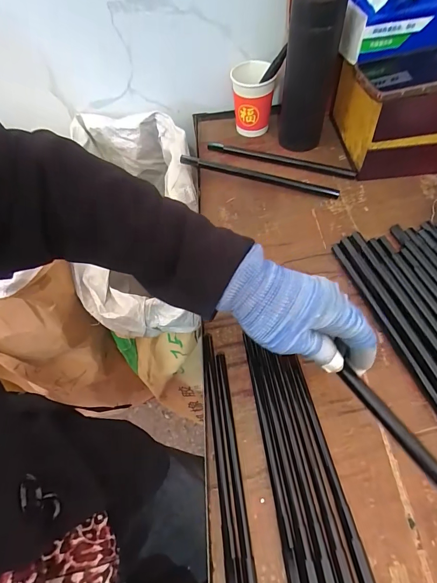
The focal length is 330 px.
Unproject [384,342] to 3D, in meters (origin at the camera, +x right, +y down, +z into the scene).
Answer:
(0.168, 0.051, 0.330)

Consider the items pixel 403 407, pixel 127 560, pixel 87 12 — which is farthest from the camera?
pixel 87 12

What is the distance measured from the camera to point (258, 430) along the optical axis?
0.293m

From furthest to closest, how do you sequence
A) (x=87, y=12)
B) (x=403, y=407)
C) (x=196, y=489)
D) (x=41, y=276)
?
(x=87, y=12) → (x=41, y=276) → (x=196, y=489) → (x=403, y=407)

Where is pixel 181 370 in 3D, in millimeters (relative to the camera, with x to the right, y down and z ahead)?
(-71, 153, 630)

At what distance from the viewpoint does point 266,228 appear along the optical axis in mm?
426

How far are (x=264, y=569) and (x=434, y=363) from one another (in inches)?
9.17

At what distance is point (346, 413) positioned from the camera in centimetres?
29.6

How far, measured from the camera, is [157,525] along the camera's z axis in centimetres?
36.3

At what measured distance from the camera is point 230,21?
550 mm

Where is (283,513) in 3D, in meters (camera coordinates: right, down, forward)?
(0.051, 0.174, 0.257)

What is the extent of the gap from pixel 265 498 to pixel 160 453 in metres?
0.192

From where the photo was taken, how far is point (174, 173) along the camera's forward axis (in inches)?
20.31

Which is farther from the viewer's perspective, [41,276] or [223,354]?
[41,276]

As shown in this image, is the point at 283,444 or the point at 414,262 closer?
the point at 283,444

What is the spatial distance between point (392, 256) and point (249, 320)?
0.231 m

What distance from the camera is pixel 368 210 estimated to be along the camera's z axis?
43.2 cm

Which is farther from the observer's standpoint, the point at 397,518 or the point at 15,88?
the point at 15,88

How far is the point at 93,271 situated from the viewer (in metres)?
0.468

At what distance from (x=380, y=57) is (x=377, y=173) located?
0.453 feet

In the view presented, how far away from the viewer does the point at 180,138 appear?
20.29 inches

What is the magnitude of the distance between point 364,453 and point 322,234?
9.94 inches

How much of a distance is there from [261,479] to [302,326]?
0.141m
